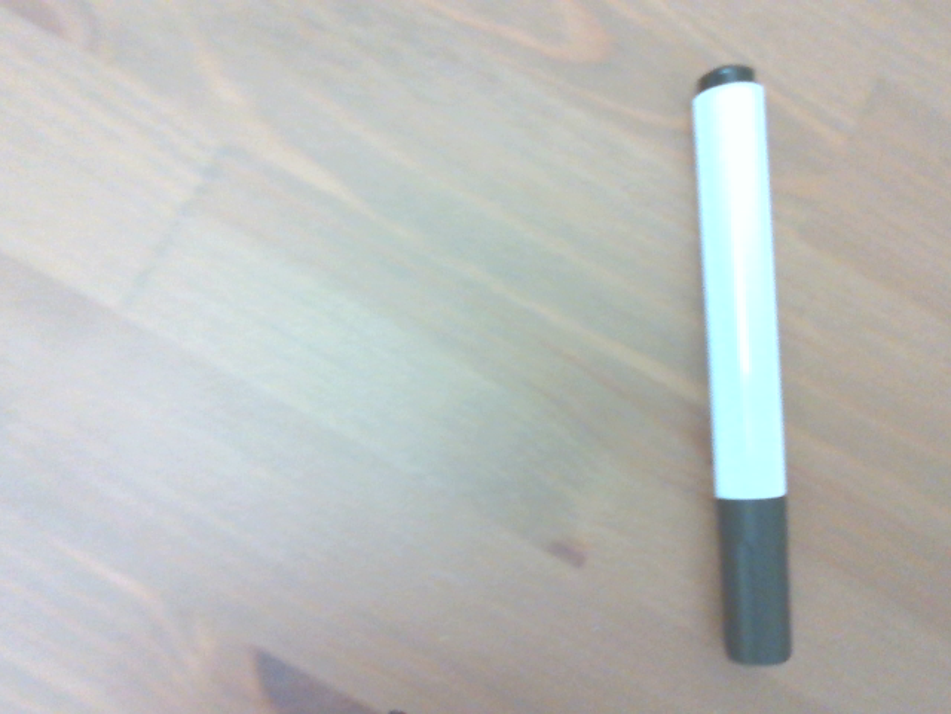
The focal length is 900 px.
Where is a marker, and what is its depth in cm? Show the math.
Position in the image: (731, 100)
Edge pixels: (726, 66), (761, 664)
Apparent span = sqrt((761 - 726)^2 + (664 - 66)^2) = 599 px
Physical span: about 13.0 cm
Distance from the camera = focal length * physical span / apparent span = 900 * 13.0 / 599 = 19.5 cm
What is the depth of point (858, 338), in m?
0.21
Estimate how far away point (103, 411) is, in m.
0.19
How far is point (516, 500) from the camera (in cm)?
20.0
